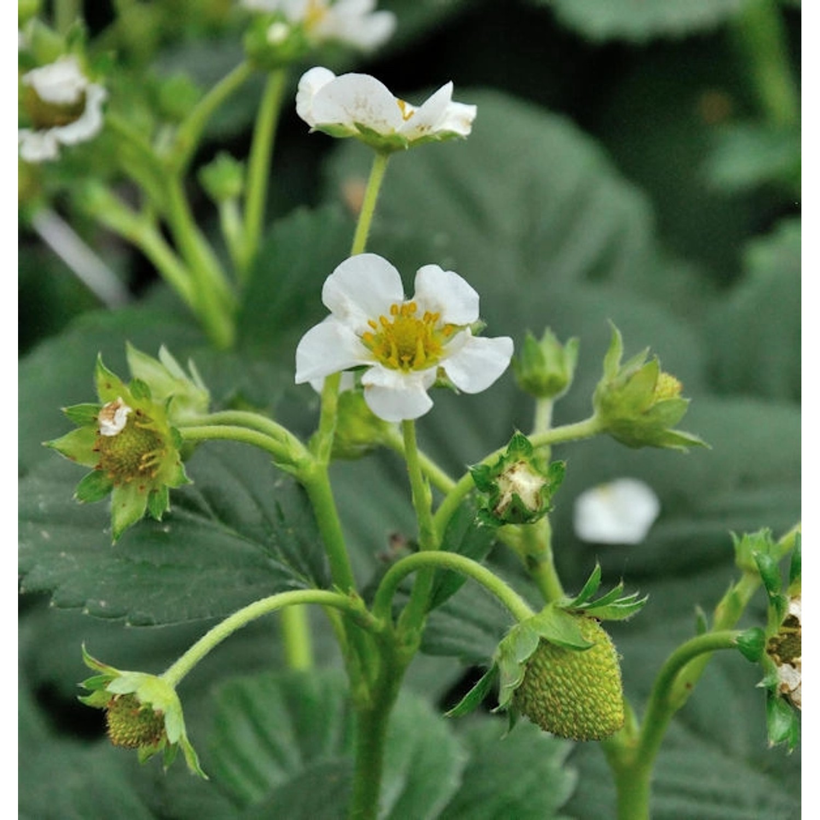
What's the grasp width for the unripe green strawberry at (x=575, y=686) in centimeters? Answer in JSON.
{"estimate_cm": 1.6}
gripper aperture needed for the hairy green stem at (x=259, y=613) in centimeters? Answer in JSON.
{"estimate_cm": 0.2}
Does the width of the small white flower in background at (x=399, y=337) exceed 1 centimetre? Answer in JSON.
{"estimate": true}
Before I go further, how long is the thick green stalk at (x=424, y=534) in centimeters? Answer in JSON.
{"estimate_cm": 2.9}
